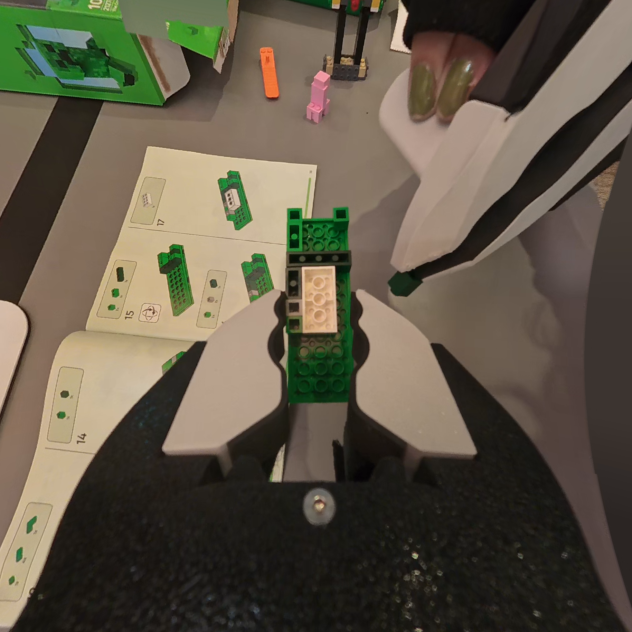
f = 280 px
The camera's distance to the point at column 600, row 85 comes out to 7.4 centimetres.
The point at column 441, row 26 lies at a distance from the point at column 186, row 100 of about 34.4 centimetres.
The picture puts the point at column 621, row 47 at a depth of 6.7 centimetres.
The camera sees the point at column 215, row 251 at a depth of 26.2 centimetres.
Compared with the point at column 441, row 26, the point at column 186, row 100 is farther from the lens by 23.9 centimetres.
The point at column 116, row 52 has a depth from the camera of 25.8 centimetres.
